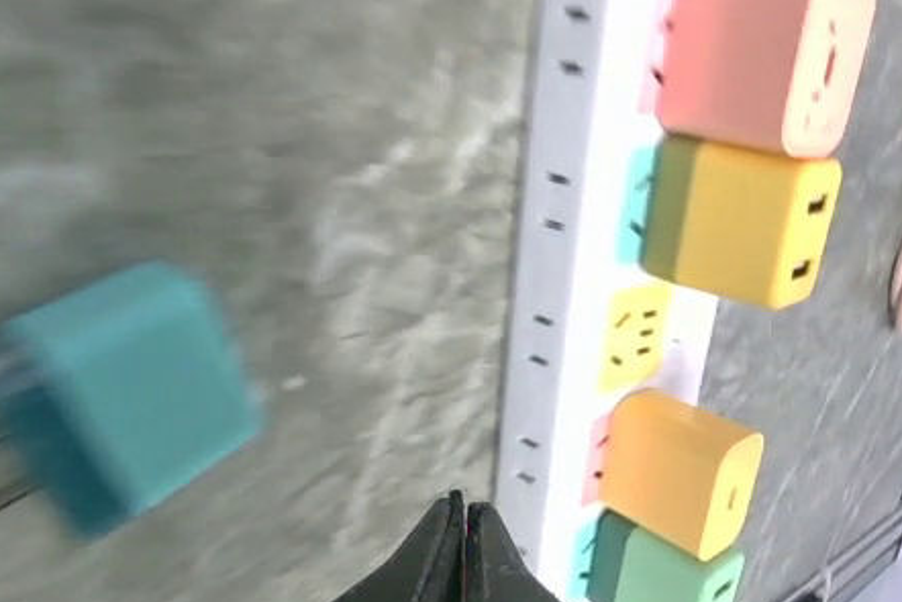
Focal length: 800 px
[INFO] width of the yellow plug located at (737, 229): 0.049 m
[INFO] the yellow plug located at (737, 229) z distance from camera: 0.216 m
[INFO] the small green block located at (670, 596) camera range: 0.267 m
